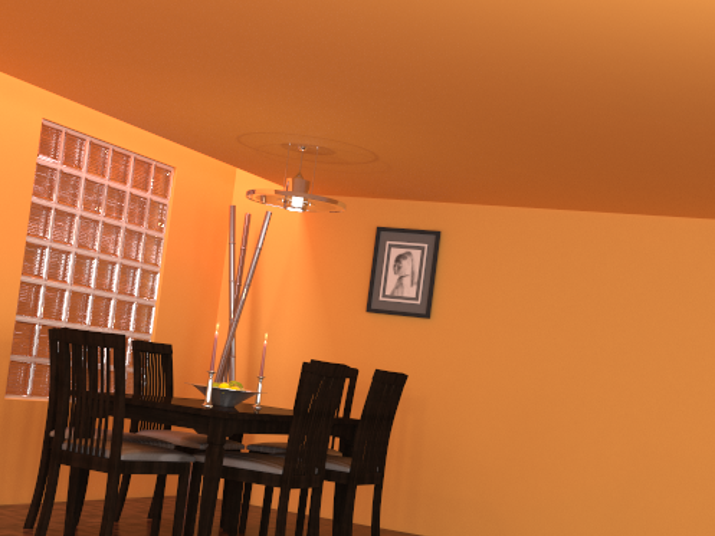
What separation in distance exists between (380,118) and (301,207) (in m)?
0.87

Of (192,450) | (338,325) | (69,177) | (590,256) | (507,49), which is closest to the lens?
(507,49)

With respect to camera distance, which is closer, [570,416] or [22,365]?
[22,365]

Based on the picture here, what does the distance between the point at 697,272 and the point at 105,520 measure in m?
3.15

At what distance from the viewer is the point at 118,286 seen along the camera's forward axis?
628 cm

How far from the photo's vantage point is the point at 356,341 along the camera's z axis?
674 cm

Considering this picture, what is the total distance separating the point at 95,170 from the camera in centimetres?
607

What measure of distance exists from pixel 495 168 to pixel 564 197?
2.11ft

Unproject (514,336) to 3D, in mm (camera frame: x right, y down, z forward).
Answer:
(786, 347, 6380)

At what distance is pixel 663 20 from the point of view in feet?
10.4

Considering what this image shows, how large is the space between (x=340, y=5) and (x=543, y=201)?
2.99m

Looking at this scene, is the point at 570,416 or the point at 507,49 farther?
the point at 570,416

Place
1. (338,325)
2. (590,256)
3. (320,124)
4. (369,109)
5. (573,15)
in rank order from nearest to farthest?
(573,15) → (369,109) → (320,124) → (590,256) → (338,325)

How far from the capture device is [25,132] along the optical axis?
5570 millimetres

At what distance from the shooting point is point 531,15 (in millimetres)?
3250

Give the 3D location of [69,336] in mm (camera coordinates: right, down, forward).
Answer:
(-990, 239, 4391)

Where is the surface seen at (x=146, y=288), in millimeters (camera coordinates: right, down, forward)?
(-1074, 104, 6497)

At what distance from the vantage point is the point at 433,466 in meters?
6.46

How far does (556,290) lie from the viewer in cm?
632

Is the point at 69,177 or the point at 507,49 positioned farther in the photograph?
the point at 69,177

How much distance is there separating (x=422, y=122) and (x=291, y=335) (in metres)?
2.43

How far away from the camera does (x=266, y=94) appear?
458cm

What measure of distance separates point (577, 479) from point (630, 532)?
358 millimetres
